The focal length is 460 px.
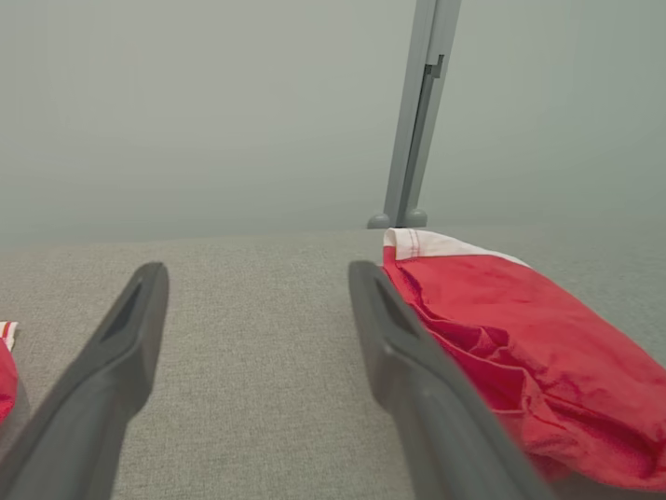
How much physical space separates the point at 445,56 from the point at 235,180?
379mm

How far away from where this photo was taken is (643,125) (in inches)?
34.40

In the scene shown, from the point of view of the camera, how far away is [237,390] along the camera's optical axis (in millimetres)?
283

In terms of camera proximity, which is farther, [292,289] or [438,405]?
[292,289]

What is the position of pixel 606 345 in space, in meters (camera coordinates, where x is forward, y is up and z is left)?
(0.293, -0.057, -0.161)

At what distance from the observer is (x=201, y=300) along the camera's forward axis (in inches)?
14.18

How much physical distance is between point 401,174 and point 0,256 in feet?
2.005

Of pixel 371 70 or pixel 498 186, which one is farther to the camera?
pixel 498 186

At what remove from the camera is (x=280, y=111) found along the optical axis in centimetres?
69.2

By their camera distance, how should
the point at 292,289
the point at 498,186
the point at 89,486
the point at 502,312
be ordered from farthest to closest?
the point at 498,186 > the point at 292,289 > the point at 502,312 > the point at 89,486

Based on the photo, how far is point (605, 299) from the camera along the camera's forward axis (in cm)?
42.3

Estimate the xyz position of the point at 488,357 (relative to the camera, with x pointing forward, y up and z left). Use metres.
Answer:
(0.226, -0.050, -0.072)

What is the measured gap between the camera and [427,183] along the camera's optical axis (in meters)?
0.835

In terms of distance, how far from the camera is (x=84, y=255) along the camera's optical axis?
41.6 centimetres

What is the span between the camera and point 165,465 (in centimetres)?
23.6

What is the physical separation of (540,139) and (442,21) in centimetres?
28.1

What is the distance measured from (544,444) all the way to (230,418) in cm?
16.1

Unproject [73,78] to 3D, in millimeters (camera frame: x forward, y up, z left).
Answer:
(586, 239, 359)

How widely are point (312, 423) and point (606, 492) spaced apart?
15.8cm

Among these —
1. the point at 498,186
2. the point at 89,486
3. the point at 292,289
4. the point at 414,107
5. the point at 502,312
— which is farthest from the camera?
the point at 498,186

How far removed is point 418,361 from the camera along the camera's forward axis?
0.080 meters

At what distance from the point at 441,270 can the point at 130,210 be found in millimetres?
559
